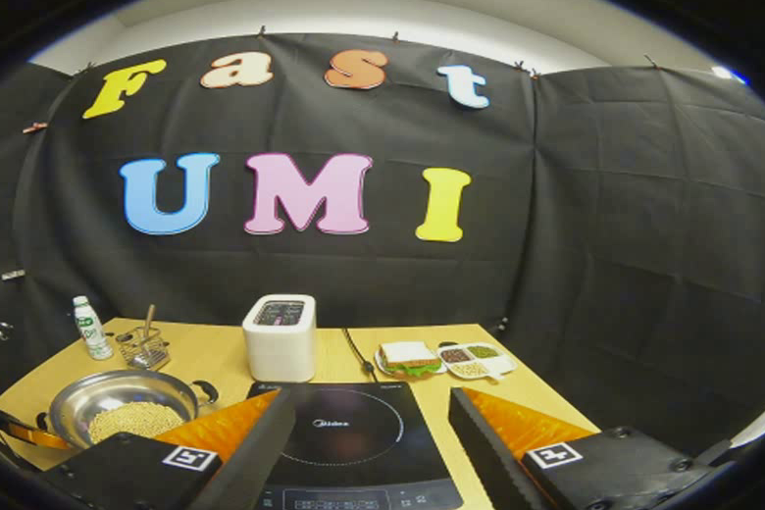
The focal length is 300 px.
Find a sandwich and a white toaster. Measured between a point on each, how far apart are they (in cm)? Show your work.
Sandwich: at (405, 358), depth ≈ 57.8 cm
White toaster: at (279, 324), depth ≈ 53.0 cm
Offset across the image ≈ 25.3 cm
Depth offset = 57.8 − 53.0 = 4.8 cm
Straight-line distance = √(offset across the image² + depth offset²) = √(25.3² + 4.8²) = 25.8 cm
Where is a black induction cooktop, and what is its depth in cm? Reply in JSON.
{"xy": [357, 471], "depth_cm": 30.0}
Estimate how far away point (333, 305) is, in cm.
91.3
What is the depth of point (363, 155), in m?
0.781
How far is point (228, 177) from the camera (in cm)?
74.5
